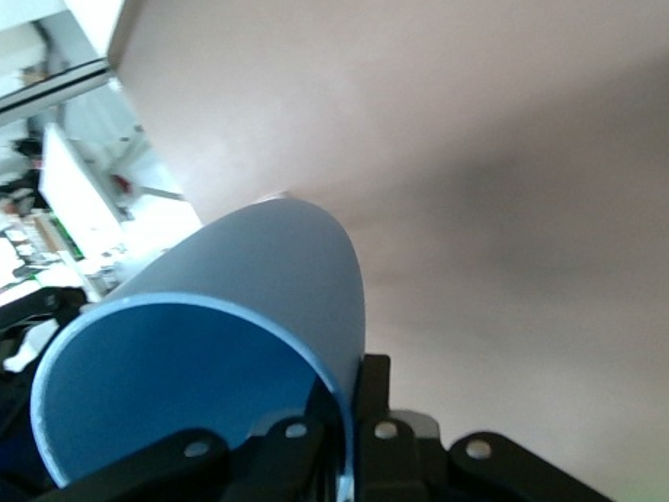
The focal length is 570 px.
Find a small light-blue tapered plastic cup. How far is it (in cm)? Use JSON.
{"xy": [219, 340], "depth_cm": 20.6}
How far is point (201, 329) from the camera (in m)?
0.203
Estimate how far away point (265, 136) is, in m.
0.790
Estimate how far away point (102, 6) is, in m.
1.005
